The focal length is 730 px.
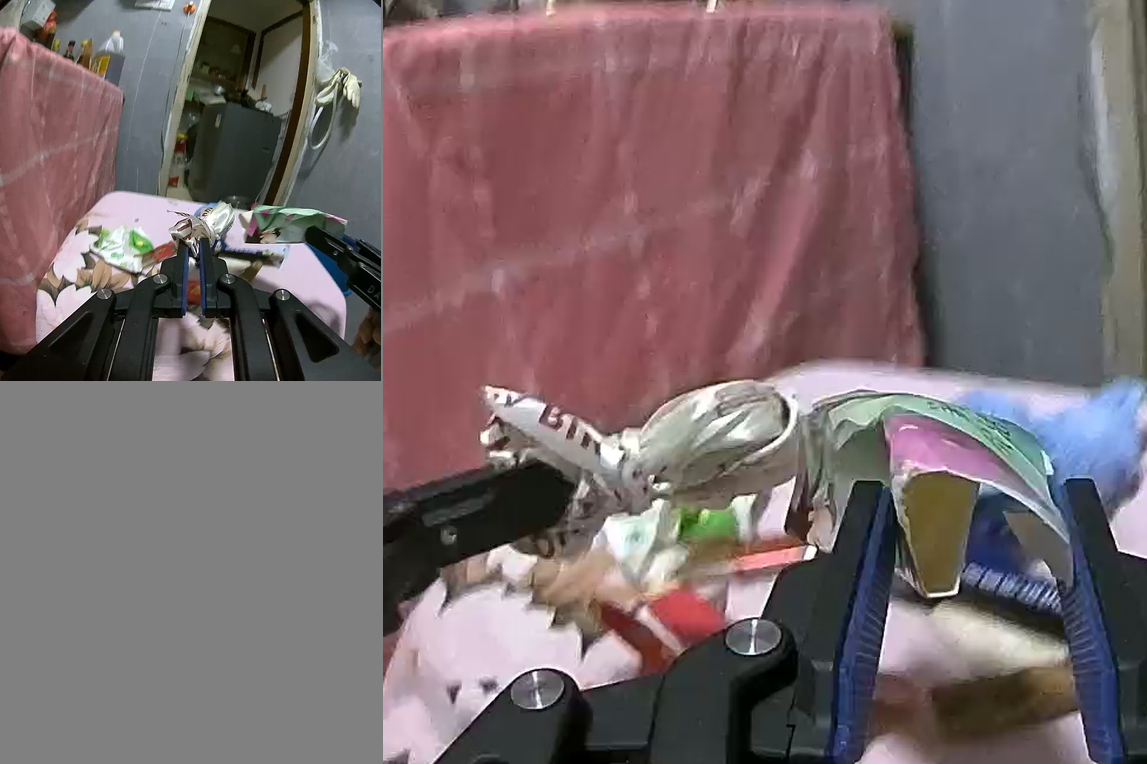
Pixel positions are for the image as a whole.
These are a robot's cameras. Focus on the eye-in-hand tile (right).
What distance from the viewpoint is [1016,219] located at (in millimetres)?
770

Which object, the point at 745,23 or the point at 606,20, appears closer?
the point at 606,20

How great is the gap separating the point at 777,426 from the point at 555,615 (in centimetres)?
15.7

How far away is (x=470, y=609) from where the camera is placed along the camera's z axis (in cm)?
30.2

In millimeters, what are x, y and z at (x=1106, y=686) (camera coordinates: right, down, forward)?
(36, 35, 69)

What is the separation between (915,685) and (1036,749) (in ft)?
0.16

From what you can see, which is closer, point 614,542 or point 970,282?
point 614,542

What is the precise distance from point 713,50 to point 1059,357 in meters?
0.55

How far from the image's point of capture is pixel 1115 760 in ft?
0.20

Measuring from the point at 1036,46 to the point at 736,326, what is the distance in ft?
1.51

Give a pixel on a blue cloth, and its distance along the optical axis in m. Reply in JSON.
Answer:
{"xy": [1103, 426], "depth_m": 0.281}

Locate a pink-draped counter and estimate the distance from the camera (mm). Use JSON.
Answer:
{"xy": [591, 189], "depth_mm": 427}

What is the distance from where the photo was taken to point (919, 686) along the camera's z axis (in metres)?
0.22

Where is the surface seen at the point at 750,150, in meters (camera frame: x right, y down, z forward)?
(-0.016, -0.175, 0.538)

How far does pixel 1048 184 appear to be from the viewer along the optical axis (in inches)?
28.82

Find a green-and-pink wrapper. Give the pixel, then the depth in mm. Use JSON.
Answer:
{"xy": [939, 469], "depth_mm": 121}

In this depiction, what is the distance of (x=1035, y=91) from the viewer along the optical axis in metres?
0.70

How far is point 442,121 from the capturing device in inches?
13.38

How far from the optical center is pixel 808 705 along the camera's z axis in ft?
0.25

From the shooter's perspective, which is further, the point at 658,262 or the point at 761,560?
the point at 658,262
